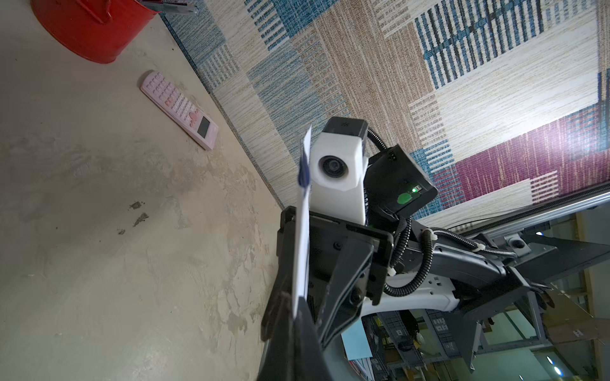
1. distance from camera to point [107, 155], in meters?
0.269 meters
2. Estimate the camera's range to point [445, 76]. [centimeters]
49.5 centimeters
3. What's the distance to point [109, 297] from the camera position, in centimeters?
21.7 centimeters
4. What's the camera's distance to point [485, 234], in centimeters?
62.3 centimeters
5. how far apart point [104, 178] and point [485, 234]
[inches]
34.7 inches
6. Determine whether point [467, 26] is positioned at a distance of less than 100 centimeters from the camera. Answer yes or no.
yes
